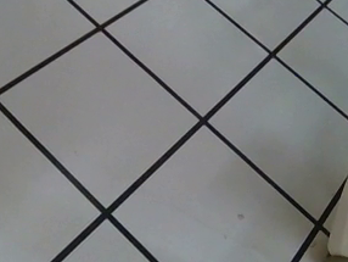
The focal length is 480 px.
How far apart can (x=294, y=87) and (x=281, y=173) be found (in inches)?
3.25

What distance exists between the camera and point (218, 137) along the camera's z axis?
1.091 feet

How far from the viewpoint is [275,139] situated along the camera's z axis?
0.351 metres

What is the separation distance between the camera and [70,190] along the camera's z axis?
0.899 feet

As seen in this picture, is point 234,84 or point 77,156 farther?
point 234,84

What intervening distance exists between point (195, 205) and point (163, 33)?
138 millimetres

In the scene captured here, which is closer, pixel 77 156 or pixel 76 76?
pixel 77 156

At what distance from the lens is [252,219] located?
309 millimetres

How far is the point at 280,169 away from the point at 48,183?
0.158 metres

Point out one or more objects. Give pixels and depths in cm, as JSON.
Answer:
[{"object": "table", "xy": [36, 67], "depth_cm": 30.7}]

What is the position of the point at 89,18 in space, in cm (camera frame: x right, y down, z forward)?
(-6.2, -8.2, 34.6)

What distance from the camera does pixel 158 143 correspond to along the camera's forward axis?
0.313 m

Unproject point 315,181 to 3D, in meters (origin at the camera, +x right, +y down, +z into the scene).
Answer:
(0.096, 0.035, 0.343)

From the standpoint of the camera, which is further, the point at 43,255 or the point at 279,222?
the point at 279,222

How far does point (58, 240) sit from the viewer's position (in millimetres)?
257

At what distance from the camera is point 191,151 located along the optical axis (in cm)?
31.9

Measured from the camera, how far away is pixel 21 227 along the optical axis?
253 mm

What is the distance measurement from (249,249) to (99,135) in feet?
0.375
